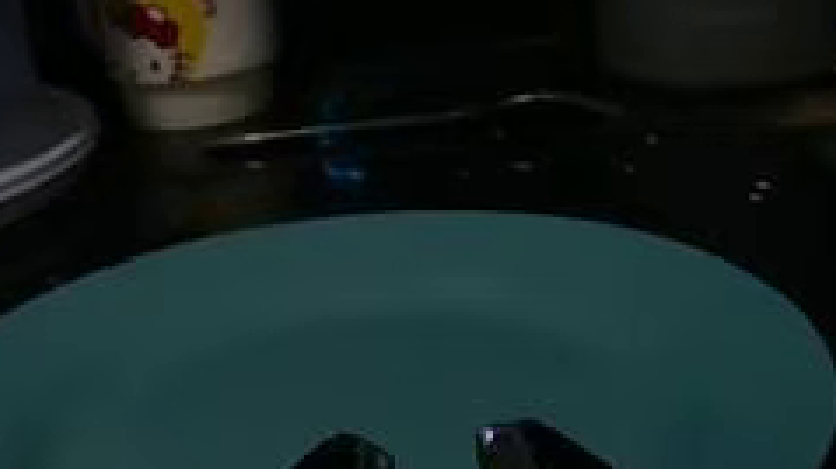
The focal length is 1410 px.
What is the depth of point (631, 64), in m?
0.629
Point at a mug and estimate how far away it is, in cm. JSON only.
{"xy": [180, 12], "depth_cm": 62.1}
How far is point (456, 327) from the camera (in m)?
0.399
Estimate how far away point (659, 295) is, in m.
0.374
